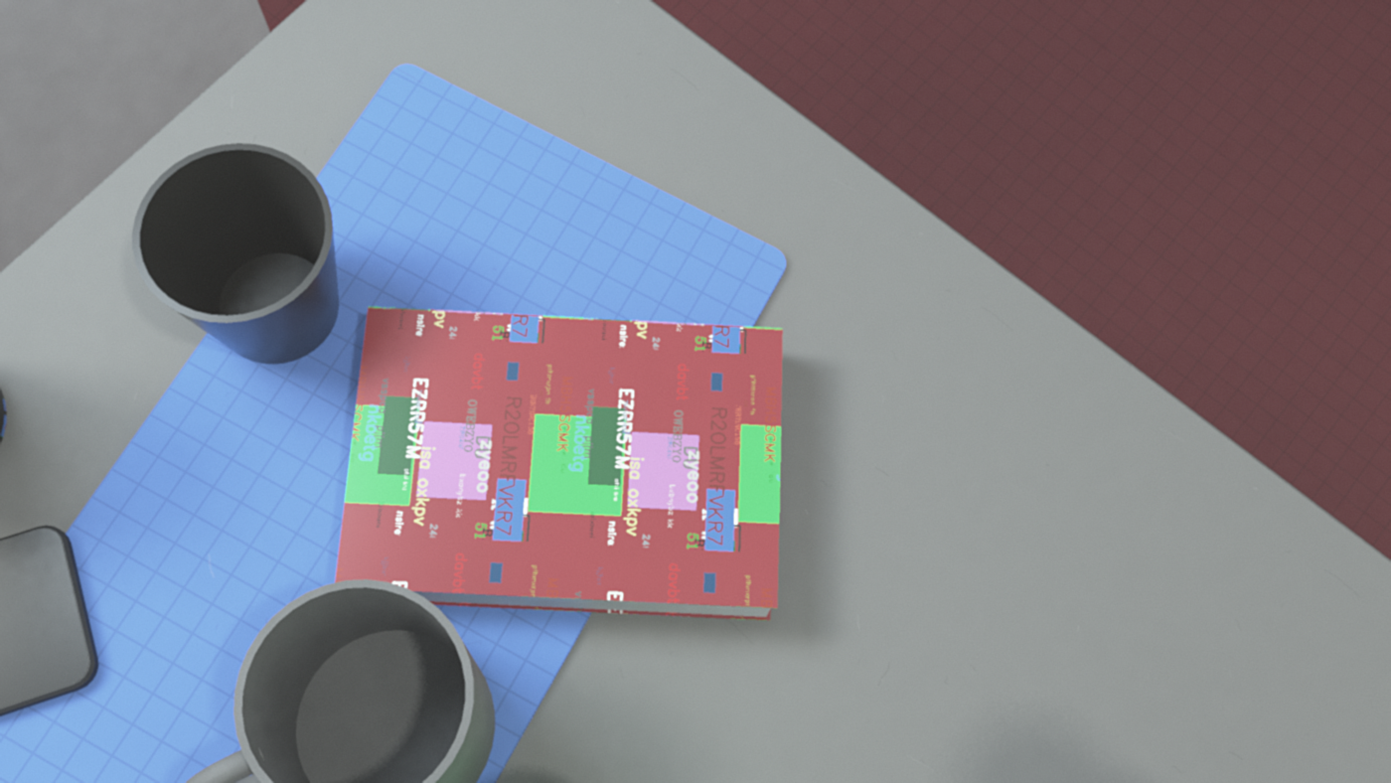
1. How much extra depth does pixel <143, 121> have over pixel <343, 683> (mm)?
616 mm
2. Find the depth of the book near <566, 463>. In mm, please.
630 mm
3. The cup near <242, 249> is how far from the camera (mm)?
672 mm
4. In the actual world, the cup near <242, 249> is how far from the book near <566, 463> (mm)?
186 mm
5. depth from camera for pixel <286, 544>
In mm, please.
643 mm
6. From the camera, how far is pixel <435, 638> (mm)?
627 mm
